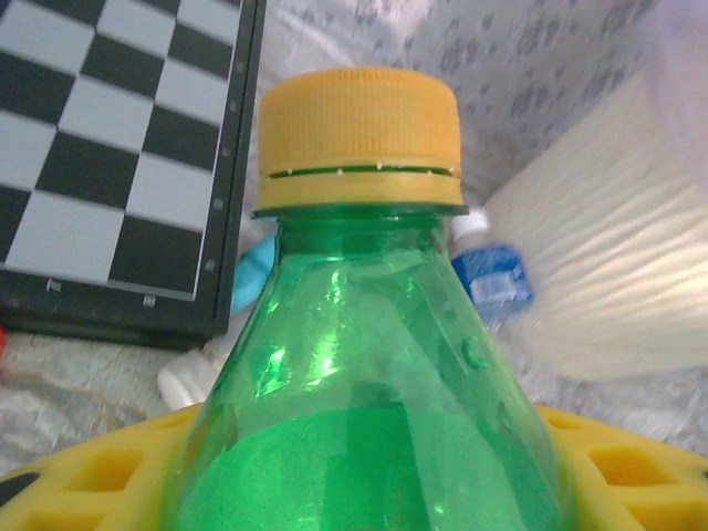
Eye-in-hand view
[request] What's the depth of the green plastic bottle at (365, 364) in this frame?
[A] 54 millimetres
[B] 33 millimetres
[reply] [A] 54 millimetres
[request] Which one's further back, point (288, 43) or the yellow cap at (358, 137)?
[A] point (288, 43)
[B] the yellow cap at (358, 137)
[reply] [A] point (288, 43)
[request] Which sits further from the lens, point (521, 489) or point (59, 143)?
[A] point (59, 143)
[B] point (521, 489)
[reply] [A] point (59, 143)
[request] Give the 3D distance separating point (664, 181) and the green plastic bottle at (365, 364).
[A] 286 millimetres
[B] 130 millimetres
[C] 59 millimetres
[reply] [A] 286 millimetres
[request] Which of point (397, 66) or point (27, 490) is the shorter distance from the camera?
[A] point (397, 66)
[B] point (27, 490)
[reply] [B] point (27, 490)
[request] What's the range from the camera to point (648, 346)?
[A] 304 millimetres
[B] 187 millimetres
[C] 496 millimetres
[D] 114 millimetres
[reply] [A] 304 millimetres
[request] Looking at this photo, what's the depth of point (664, 181)?
[A] 262 millimetres
[B] 1070 millimetres
[C] 530 millimetres
[reply] [A] 262 millimetres
